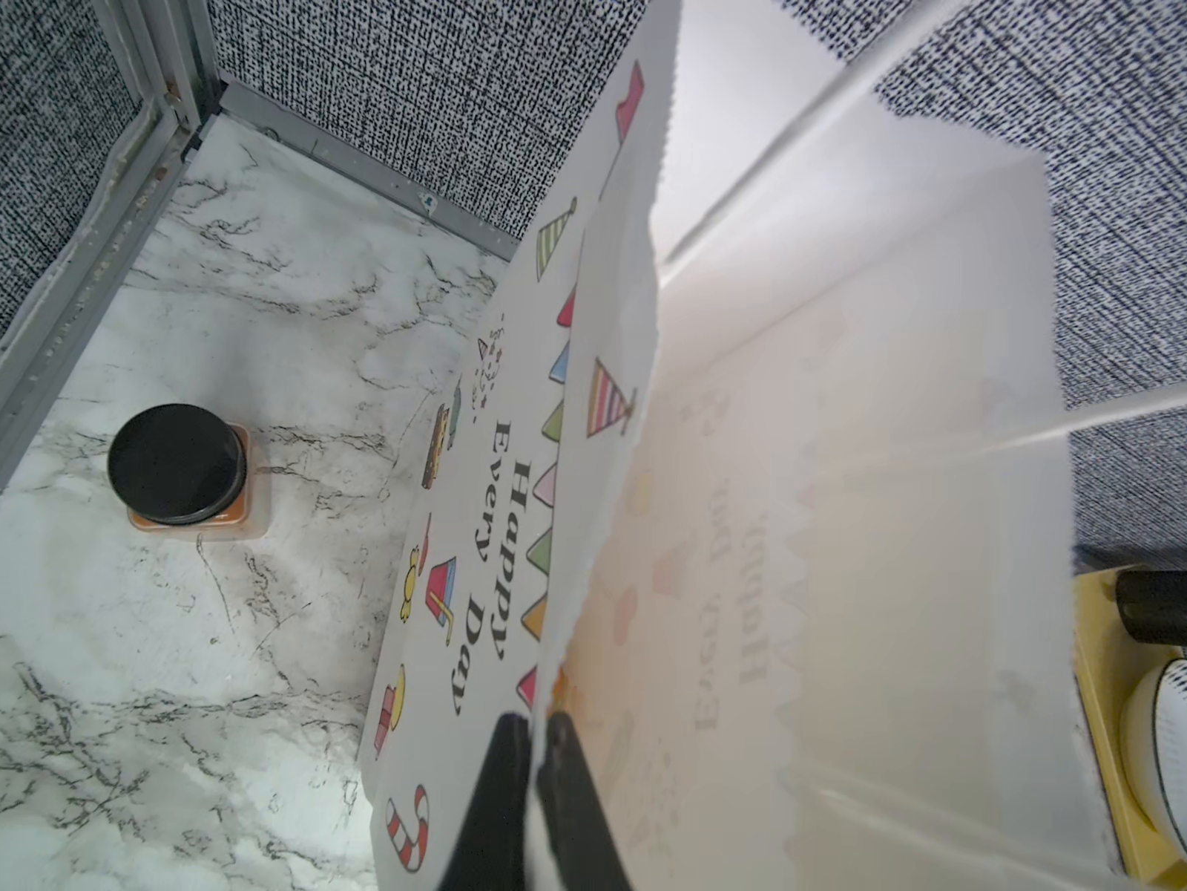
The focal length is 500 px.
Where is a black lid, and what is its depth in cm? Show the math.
Pixel: (175, 453)
Edges: (176, 404), (176, 524)
Size in the image = 524 - 404 = 120 px
Actual size ≈ 4.3 cm
Distance = focal length · actual size / size in the image = 500 · 4.3 / 120 = 17.9 cm
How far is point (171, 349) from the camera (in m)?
0.287
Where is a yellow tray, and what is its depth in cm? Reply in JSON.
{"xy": [1099, 681], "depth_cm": 53.8}
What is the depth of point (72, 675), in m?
0.244
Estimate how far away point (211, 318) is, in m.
0.298
